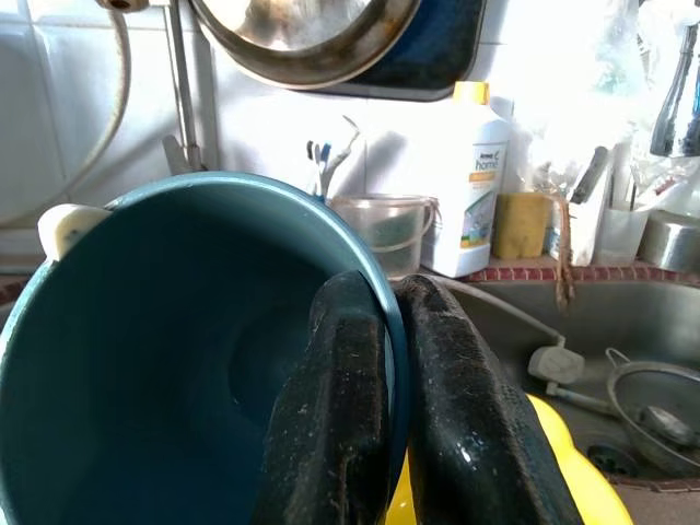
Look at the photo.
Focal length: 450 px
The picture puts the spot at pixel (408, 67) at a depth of 19.6 inches.
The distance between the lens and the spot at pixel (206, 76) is 20.1 inches.
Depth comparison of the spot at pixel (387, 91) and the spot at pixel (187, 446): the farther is the spot at pixel (387, 91).
